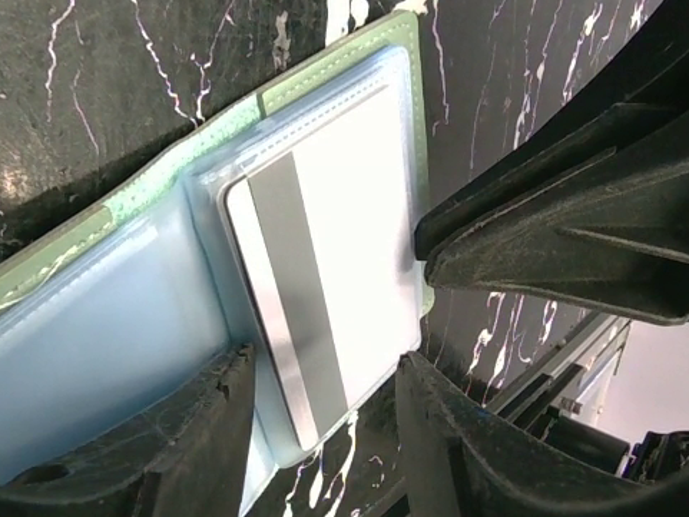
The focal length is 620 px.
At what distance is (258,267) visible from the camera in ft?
0.43

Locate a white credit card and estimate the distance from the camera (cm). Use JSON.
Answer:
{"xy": [344, 262], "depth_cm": 15.6}

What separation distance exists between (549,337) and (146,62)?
0.36 m

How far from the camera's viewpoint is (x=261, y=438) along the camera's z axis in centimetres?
16.0

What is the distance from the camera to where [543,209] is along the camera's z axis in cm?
16.0

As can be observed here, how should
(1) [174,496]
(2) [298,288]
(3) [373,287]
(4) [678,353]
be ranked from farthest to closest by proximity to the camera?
(4) [678,353] > (3) [373,287] > (2) [298,288] > (1) [174,496]

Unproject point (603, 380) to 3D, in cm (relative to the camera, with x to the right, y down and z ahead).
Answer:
(27.7, 13.0, 65.8)

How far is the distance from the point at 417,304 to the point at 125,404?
0.10 m

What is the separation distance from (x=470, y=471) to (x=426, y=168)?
131 mm

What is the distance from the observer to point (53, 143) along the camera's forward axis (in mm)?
100

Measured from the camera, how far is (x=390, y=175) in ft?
0.53

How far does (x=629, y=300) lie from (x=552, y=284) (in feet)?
0.08

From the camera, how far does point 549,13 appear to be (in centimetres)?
25.3

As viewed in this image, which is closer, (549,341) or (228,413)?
(228,413)

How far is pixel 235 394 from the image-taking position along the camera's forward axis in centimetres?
12.2

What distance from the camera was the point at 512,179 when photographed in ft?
0.56

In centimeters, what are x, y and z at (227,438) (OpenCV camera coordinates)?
(-2.2, 3.3, 11.2)

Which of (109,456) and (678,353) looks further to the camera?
(678,353)
